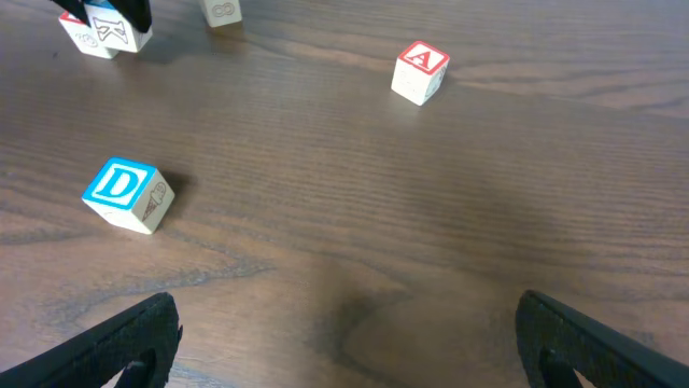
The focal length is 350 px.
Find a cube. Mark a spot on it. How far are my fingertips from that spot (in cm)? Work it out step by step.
Where the fingertips would meet: at (340, 320), depth ≈ 9.5 cm
Cube: at (127, 194), depth ≈ 18.9 cm
Ahead = object depth - fingertip depth = 18.9 - 9.5 = 9.4 cm
Right of the fingertips ≈ -11.6 cm
Down from the fingertips ≈ -3.4 cm
Distance = √(ahead² + right² + down²) = √(9.4² + (-11.6)² + (-3.4)²) = 15.3 cm
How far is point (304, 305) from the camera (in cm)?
19.3
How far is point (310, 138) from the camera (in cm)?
25.4
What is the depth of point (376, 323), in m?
0.190
